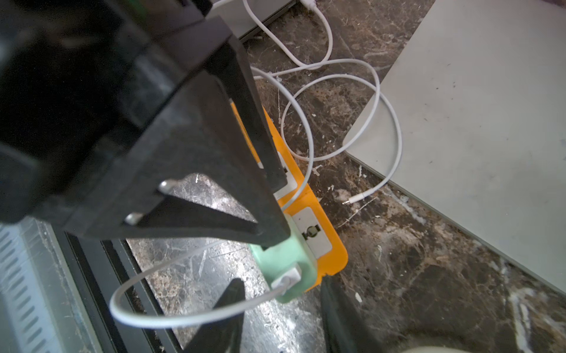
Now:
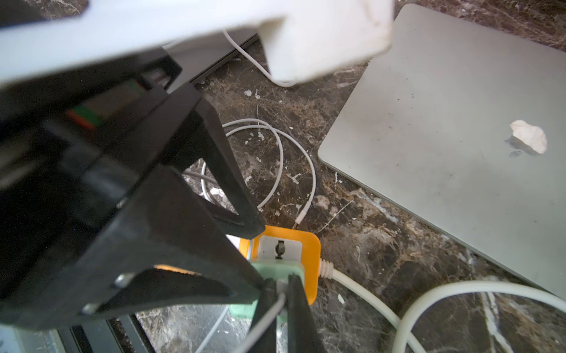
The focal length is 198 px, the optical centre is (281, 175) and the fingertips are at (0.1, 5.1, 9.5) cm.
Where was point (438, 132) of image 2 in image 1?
[481, 127]
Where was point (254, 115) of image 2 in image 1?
[275, 99]
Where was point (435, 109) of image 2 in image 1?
[479, 101]
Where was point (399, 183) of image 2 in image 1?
[431, 181]
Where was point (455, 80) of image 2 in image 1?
[507, 67]
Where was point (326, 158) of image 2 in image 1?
[350, 150]
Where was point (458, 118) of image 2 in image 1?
[506, 112]
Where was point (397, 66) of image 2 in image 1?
[439, 50]
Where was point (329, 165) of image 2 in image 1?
[354, 157]
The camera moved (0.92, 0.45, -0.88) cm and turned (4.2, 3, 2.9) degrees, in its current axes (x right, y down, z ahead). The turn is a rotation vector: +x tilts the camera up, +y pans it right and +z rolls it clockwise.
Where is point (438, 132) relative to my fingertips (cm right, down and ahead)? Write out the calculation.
Match in image 1: (481, 127)
Lens distortion: small
With the camera's turn undone = (481, 127) rotated by (-4.2, -3, -2.9) degrees = (456, 135)
Disparity in x = 456 - 438 = 18 px
Pixels from centre = 456 - 281 = 175 px
Depth = (focal length * move right - pixels from centre * move ahead) / disparity = (198 * 0.92 - 175 * (-0.88)) / 18 = (182.16 - (-154)) / 18 = 336.16 / 18 = 18.7 cm
Right of the camera: about 14.8 cm
Down from the camera: about -3.8 cm
From the fingertips = (right, down, depth) - fingertips = (14.8, -3.8, 18.7) - (0.1, 5.1, 9.5) = (14.7, -8.9, 9.2) cm
Would closing now pinch that exact spot? no
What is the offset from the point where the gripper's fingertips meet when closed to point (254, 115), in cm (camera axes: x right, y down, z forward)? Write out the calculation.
Match in image 1: (275, 99)
Lens distortion: small
With the camera's turn undone = (275, 99) rotated by (-4.2, -3, -2.9) degrees = (261, 116)
Disparity in x = 261 - 254 = 7 px, too small to triangulate
Depth: about 22.4 cm
Right of the camera: about -3.1 cm
Down from the camera: about -6.3 cm
From the fingertips = (right, down, depth) - fingertips = (-3.1, -6.3, 22.4) - (0.1, 5.1, 9.5) = (-3.2, -11.4, 12.9) cm
Would closing now pinch that exact spot? no
